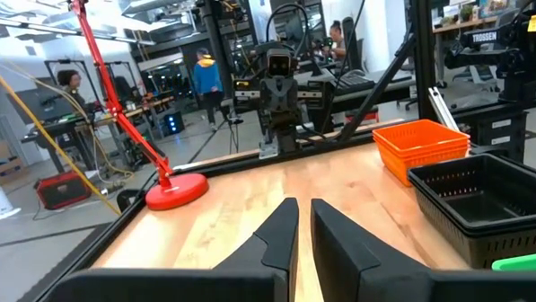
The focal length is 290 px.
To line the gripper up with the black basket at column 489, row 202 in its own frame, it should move 28.2 centimetres to the right and 12.7 centimetres down.
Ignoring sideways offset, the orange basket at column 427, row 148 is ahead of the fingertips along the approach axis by 34.5 centimetres.
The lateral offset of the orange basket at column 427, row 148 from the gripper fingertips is 23.0 centimetres to the right.
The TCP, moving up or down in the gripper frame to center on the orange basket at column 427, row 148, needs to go 7.8 centimetres down.
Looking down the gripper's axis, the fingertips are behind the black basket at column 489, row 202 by 25.6 centimetres.
